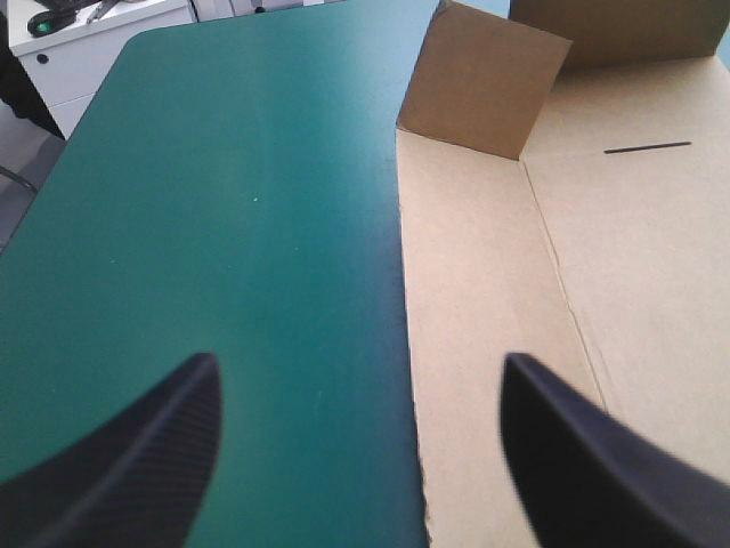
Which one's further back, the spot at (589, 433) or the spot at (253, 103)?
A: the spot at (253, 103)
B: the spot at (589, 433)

A: the spot at (253, 103)

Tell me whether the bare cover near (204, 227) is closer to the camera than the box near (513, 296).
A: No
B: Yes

A: No

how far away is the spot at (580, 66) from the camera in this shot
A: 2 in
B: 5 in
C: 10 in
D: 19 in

D: 19 in

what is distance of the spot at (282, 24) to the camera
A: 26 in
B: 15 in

A: 26 in

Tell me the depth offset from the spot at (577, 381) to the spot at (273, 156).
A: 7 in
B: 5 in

A: 7 in

